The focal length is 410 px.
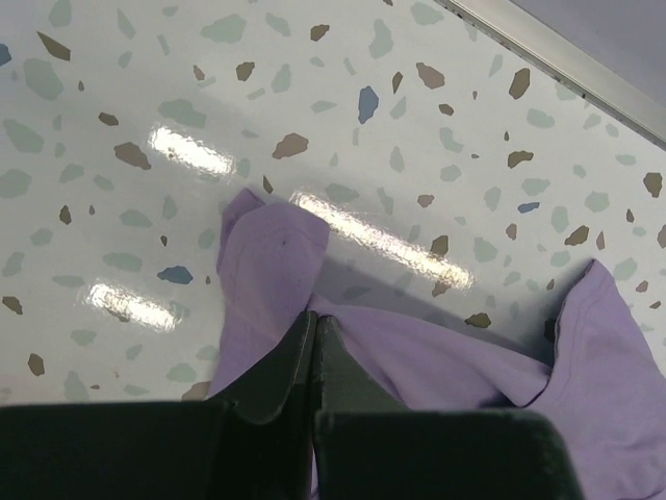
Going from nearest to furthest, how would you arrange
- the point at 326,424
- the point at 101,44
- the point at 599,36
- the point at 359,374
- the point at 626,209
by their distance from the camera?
the point at 326,424 < the point at 359,374 < the point at 101,44 < the point at 599,36 < the point at 626,209

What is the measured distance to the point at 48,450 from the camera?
31 millimetres

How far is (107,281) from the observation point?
0.237m

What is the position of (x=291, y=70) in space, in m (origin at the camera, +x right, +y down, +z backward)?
(-0.028, -0.106, -0.235)

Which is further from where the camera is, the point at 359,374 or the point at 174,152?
the point at 174,152

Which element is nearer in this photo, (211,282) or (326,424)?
(326,424)

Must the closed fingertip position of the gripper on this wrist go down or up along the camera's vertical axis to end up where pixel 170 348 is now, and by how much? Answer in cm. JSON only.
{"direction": "down", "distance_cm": 3.4}

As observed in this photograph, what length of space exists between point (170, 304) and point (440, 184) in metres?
0.185

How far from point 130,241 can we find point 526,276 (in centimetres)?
25.8

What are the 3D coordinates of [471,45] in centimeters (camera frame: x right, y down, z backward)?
(8.2, -12.9, -25.0)

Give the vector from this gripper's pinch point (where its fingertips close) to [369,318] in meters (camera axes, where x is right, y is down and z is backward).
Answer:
(0.027, 0.016, -0.108)

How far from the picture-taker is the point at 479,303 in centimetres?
28.1

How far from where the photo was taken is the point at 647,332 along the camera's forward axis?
0.310 m

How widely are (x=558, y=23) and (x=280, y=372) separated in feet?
0.930

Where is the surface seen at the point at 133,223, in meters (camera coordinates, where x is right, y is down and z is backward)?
(-0.120, -0.017, -0.234)

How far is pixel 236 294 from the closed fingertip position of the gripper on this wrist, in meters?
0.108

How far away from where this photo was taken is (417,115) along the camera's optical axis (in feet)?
0.826

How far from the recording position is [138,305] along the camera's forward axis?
0.242m

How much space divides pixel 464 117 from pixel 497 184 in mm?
50

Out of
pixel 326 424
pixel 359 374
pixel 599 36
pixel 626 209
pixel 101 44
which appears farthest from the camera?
pixel 626 209

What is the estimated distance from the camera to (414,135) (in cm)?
25.4

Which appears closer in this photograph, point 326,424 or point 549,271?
point 326,424

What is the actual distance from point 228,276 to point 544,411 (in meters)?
0.240

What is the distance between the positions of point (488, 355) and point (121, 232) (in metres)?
0.244

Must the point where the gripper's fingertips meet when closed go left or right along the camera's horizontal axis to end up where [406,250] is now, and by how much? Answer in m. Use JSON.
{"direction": "right", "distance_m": 0.052}

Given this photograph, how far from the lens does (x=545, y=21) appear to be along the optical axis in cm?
25.5

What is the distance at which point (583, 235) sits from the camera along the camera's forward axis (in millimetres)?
286
